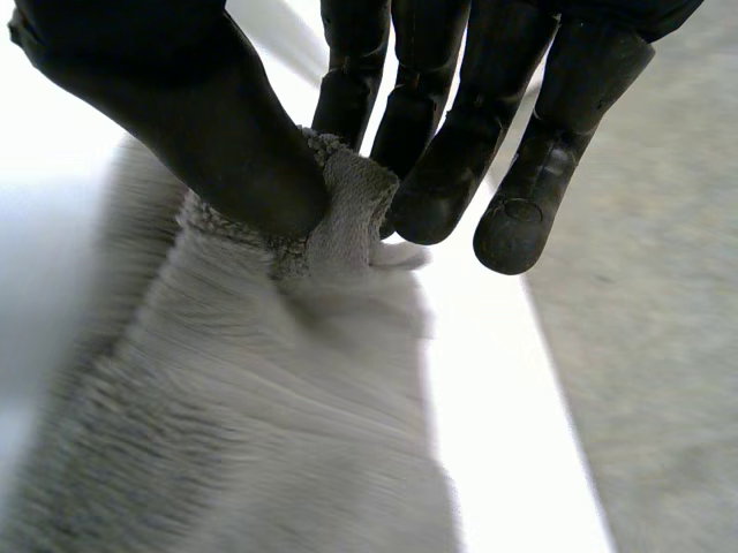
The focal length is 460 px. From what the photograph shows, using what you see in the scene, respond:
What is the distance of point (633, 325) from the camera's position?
56.6 cm

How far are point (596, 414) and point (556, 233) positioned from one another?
0.259 metres

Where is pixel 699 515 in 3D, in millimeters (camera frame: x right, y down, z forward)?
(350, 254, 471)

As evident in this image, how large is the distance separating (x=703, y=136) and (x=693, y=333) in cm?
26.3

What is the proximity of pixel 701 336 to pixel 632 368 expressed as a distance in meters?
0.081

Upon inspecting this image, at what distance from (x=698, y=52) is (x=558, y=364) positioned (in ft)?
1.560

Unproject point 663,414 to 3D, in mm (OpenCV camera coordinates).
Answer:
(343, 163, 517)

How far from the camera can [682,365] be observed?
52.0 cm

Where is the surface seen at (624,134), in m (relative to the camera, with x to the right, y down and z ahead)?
(0.376, -0.201, 0.653)

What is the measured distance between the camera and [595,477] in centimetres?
53.8

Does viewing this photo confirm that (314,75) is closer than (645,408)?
Yes

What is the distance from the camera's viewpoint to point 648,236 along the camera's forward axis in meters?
0.589

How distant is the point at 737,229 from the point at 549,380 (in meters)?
0.281

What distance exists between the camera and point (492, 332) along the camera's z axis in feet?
1.530

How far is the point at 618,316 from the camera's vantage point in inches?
22.86

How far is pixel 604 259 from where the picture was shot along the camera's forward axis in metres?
0.613

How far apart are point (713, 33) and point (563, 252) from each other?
359mm

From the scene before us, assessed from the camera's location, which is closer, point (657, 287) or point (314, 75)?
point (314, 75)

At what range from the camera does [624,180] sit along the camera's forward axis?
63.1 cm

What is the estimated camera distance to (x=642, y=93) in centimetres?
65.6
